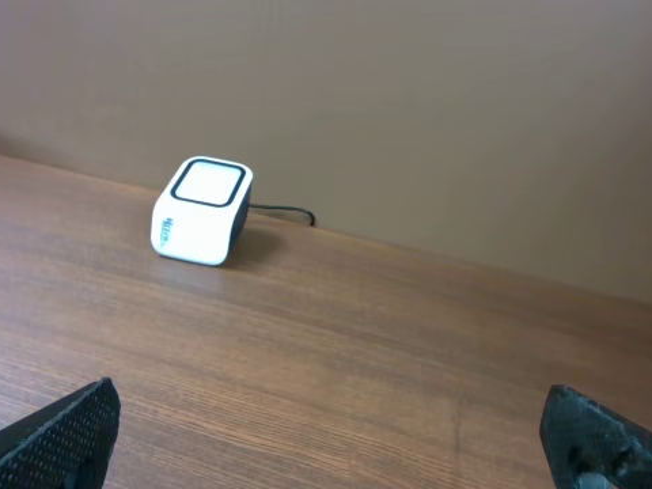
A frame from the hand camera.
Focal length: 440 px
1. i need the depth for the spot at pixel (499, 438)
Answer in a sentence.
It's roughly 0.338 m from the lens.
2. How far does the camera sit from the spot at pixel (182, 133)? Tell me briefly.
About 0.630 m.
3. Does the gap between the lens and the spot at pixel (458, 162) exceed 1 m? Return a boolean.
false
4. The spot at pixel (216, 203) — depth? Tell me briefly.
Maybe 0.495 m.
